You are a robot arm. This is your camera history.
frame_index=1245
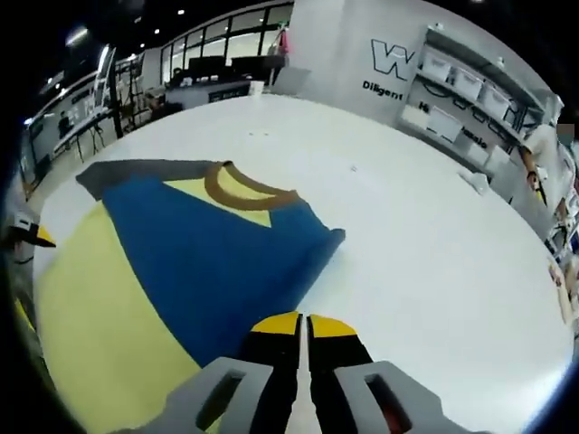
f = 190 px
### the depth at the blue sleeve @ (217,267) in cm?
Approximately 15.3 centimetres

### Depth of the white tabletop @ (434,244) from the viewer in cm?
Approximately 21.5 centimetres

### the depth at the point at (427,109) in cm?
Approximately 158.3 centimetres

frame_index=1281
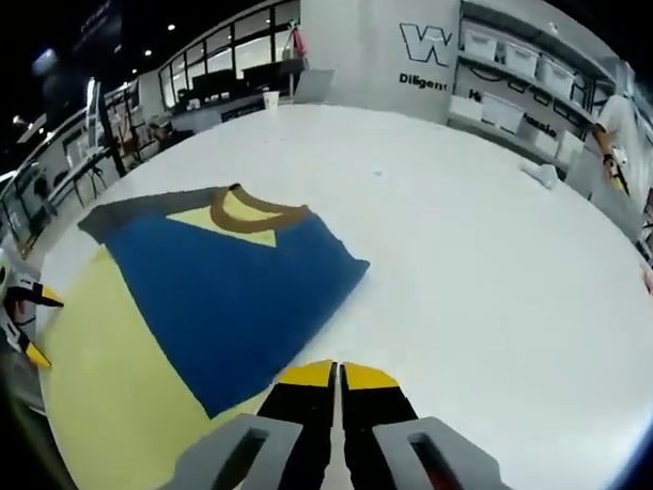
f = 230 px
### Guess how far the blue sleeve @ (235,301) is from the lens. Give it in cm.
Approximately 16.2 centimetres

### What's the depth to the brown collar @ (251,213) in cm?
Approximately 24.8 centimetres

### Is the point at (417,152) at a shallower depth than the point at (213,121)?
Yep

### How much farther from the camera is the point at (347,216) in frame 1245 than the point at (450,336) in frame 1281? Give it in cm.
8.8 centimetres

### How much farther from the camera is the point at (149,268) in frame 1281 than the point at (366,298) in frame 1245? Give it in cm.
3.4 centimetres

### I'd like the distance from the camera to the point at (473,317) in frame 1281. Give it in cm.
Approximately 14.8 centimetres

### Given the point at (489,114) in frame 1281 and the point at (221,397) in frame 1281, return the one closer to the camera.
The point at (221,397) in frame 1281

